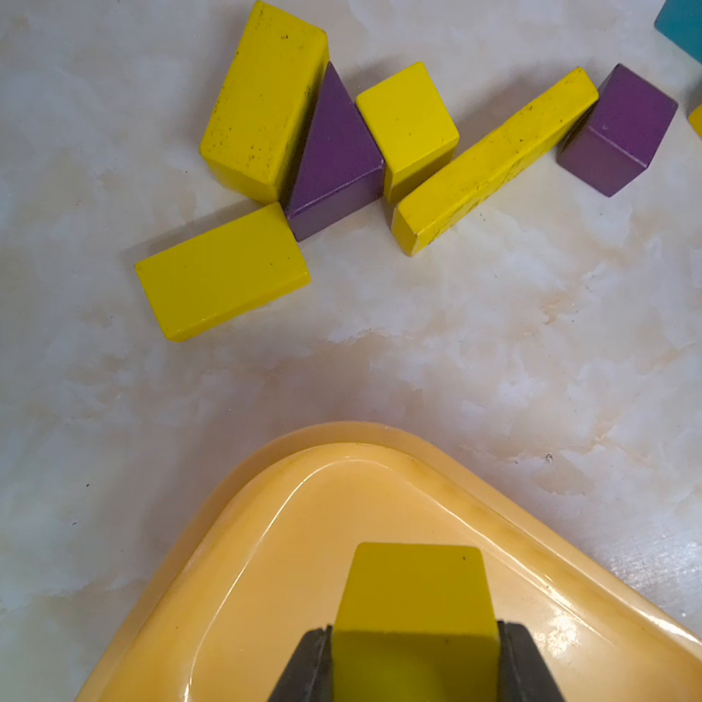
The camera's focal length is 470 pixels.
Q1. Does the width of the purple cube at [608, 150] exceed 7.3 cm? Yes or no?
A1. no

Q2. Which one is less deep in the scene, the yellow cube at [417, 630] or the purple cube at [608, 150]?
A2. the yellow cube

